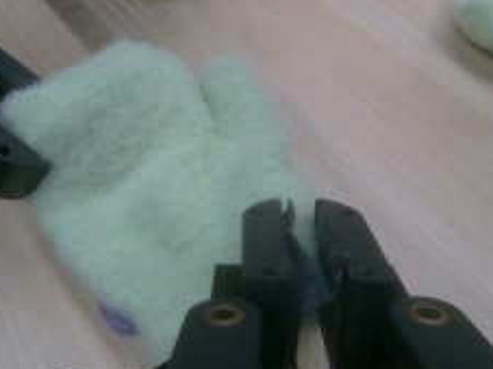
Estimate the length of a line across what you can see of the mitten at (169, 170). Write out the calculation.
Actual span ≈ 7.4 cm
Edges: (56, 249), (270, 101)
Apparent span = √((270 − 56)² + (249 − 101)²) = 260 px
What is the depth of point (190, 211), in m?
0.112
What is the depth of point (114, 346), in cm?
15.2
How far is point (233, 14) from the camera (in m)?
0.215
